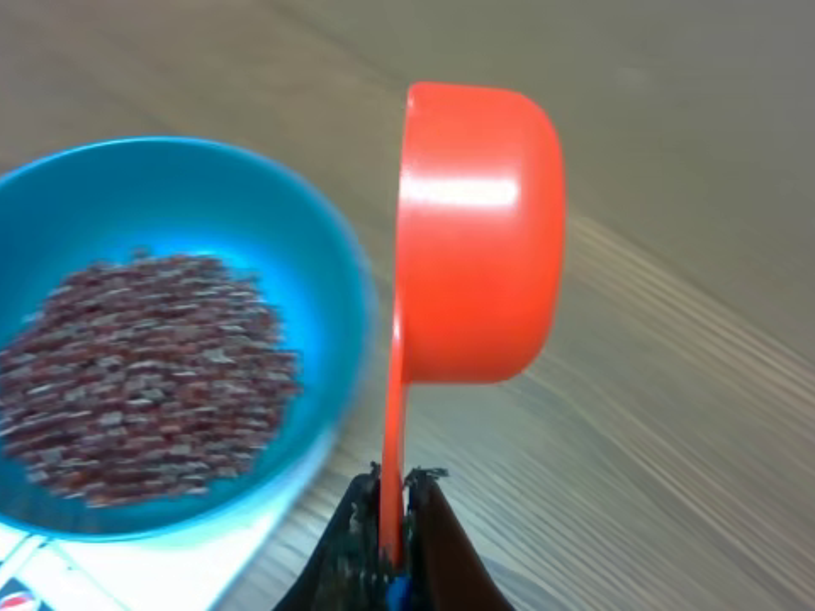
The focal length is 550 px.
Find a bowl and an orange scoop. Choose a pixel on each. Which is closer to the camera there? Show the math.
Bowl: pixel (192, 196), depth ≈ 26.6 cm
Orange scoop: pixel (483, 160), depth ≈ 9.5 cm
Comparison: 9.5 < 26.6
Answer: orange scoop
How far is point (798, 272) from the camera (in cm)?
35.7
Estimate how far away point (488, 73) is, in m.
0.400
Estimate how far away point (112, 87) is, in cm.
39.1
